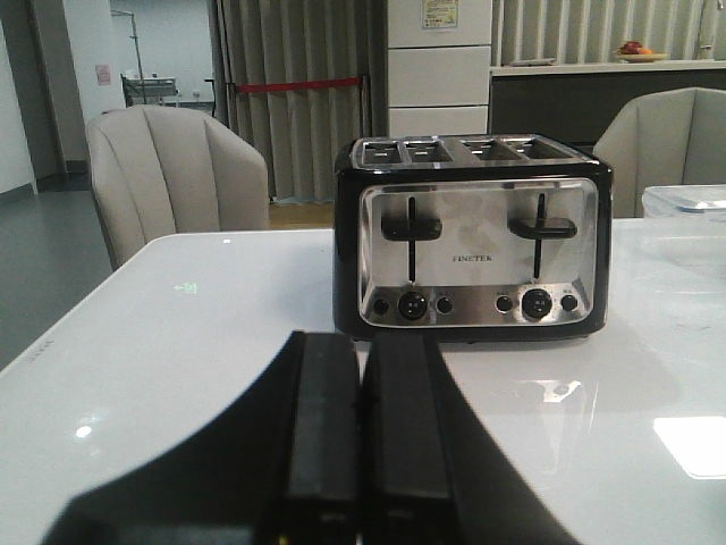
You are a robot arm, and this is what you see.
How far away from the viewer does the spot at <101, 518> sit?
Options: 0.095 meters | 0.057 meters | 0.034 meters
0.057 meters
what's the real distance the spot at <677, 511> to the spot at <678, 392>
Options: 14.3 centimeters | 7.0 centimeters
14.3 centimeters
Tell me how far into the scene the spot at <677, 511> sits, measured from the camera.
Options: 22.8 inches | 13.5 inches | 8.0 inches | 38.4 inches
13.5 inches
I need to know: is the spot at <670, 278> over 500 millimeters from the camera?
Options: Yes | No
Yes
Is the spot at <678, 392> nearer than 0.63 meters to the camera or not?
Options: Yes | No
Yes
